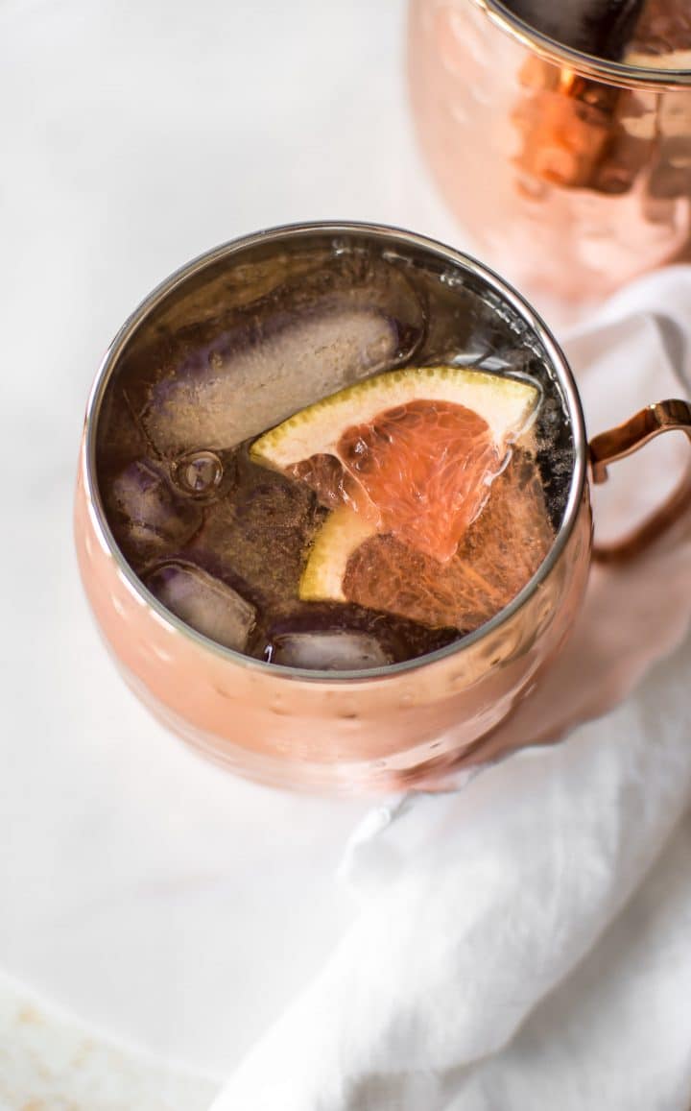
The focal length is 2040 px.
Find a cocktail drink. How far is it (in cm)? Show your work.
Location: (337, 460)
Endpoints: (100, 480), (570, 437)
Apparent span = sqrt((570 - 100)**2 + (480 - 437)**2) = 472 px
Real span ~ 7.9 cm
Depth = focal length * real span / apparent span = 2040 * 7.9 / 472 = 34.1 cm
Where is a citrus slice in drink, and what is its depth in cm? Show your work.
Location: (408, 450)
Endpoints: (256, 461), (526, 430)
Apparent span = sqrt((526 - 256)**2 + (461 - 430)**2) = 272 px
Real span ~ 4.6 cm
Depth = focal length * real span / apparent span = 2040 * 4.6 / 272 = 34.5 cm
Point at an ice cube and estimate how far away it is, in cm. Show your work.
Location: (283, 359)
Endpoints: (146, 428), (415, 292)
Apparent span = sqrt((415 - 146)**2 + (428 - 292)**2) = 301 px
Real span ~ 5.3 cm
Depth = focal length * real span / apparent span = 2040 * 5.3 / 301 = 35.9 cm
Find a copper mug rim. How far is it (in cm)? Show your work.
Location: (341, 230)
Endpoints: (83, 439), (585, 439)
Apparent span = 585 - 83 = 502 px
Real span ~ 8.4 cm
Depth = focal length * real span / apparent span = 2040 * 8.4 / 502 = 34.1 cm
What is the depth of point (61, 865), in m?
0.370
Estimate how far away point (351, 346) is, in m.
0.359
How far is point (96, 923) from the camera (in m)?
0.366
